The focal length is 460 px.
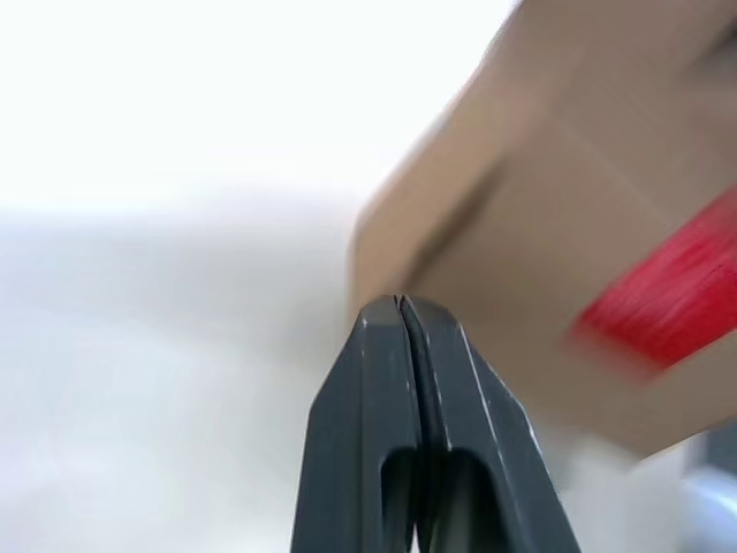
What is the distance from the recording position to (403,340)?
0.226ft

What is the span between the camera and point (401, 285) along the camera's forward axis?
0.303 feet

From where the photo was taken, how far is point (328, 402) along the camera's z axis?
0.202ft

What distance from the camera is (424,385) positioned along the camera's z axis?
6.3 cm

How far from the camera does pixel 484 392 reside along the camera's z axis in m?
0.063

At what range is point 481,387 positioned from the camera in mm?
63

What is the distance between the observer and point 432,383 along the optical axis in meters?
0.063

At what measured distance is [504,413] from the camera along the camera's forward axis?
61 mm
